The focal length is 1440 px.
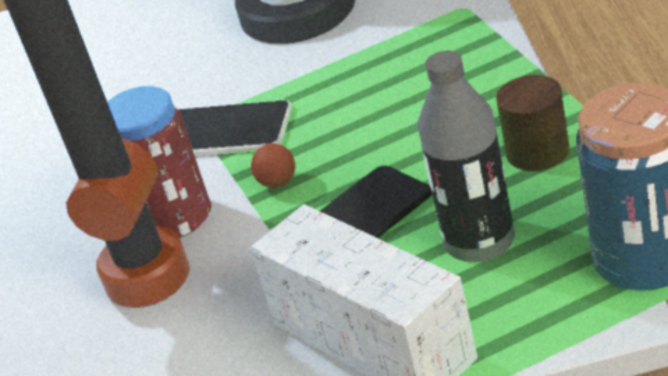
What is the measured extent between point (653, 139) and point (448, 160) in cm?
17.5

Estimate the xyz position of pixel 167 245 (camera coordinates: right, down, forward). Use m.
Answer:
(-0.149, 0.052, 1.287)

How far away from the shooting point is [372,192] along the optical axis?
132.6 centimetres

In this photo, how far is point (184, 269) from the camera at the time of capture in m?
1.29

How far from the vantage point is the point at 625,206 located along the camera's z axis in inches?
43.44

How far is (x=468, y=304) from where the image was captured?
1.19m

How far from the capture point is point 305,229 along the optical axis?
1.17 m

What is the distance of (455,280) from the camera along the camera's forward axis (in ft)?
3.56

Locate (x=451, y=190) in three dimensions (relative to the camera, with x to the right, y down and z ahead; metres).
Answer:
(0.097, 0.002, 1.188)

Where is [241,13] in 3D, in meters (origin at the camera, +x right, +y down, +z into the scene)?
(-0.102, -0.192, 1.591)

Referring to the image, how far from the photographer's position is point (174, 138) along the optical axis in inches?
50.90

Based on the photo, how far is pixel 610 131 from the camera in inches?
42.81

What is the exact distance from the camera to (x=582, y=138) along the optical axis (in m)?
1.10
